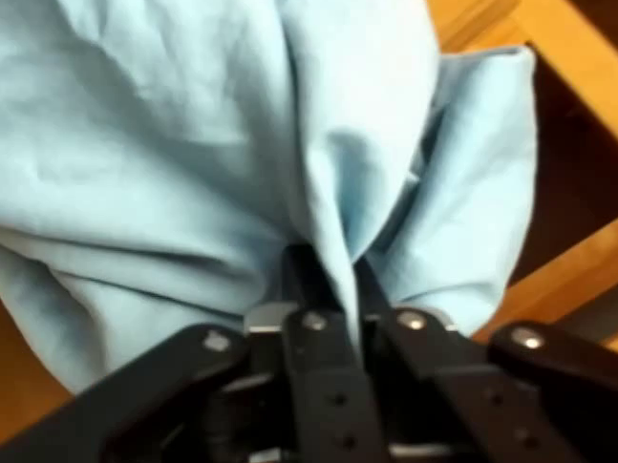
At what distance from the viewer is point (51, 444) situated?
91mm

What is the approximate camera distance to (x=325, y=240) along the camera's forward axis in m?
0.139

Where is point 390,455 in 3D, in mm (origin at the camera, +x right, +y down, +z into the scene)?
(10, 28, 92)

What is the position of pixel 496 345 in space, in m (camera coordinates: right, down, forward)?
(0.032, 0.020, 0.129)

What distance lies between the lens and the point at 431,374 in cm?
11.0

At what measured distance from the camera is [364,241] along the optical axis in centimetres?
14.7

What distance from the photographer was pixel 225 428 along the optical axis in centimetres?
12.2

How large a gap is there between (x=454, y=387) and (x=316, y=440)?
25 millimetres

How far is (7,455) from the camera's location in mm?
89

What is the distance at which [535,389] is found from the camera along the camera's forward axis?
0.397 ft

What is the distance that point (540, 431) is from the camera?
0.098 m

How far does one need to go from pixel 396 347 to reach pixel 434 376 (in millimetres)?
16

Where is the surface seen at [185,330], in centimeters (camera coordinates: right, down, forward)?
(-2.2, 1.7, 12.1)

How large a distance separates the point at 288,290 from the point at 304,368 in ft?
0.145

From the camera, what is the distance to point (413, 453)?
101mm
